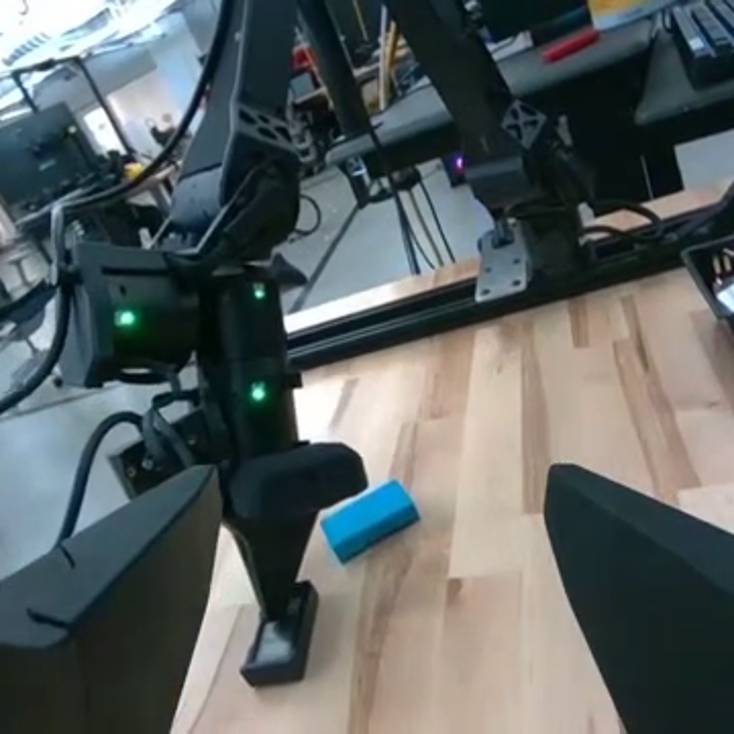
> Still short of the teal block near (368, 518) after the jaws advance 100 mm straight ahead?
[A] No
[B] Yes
B
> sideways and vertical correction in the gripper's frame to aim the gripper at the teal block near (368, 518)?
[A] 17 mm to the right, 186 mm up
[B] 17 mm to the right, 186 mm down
B
